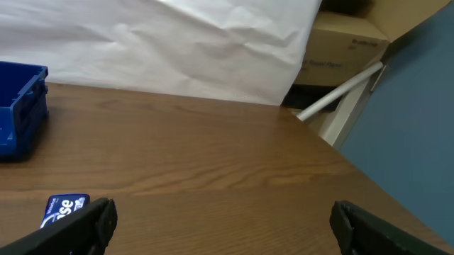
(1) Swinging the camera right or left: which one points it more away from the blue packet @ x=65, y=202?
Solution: Right.
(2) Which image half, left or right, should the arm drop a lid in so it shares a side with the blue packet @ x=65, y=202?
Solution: Left.
